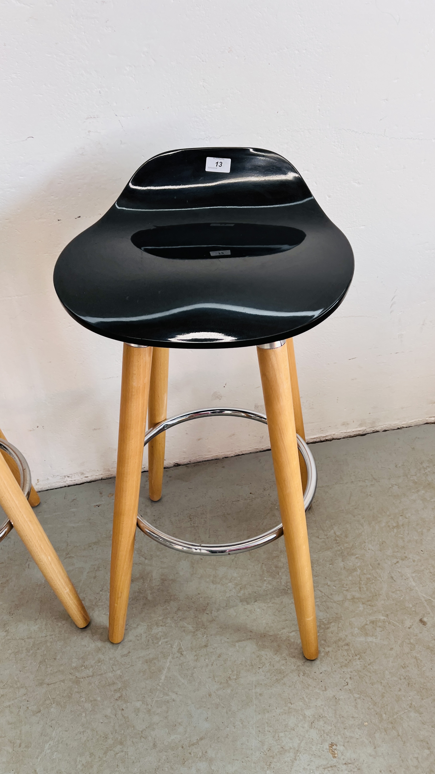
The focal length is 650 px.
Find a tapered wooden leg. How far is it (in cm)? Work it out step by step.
Pixel: (289, 488)
Edge pixels: (271, 349), (310, 658)
Apparent size = sqrt((310 - 271)^2 + (658 - 349)^2) = 311 px
Real size: about 47.8 cm
Distance from the camera = focal length * real size / apparent size = 650 * 47.8 / 311 = 99.9 cm
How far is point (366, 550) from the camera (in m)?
1.404
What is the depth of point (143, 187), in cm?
105.4
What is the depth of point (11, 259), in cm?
126.3
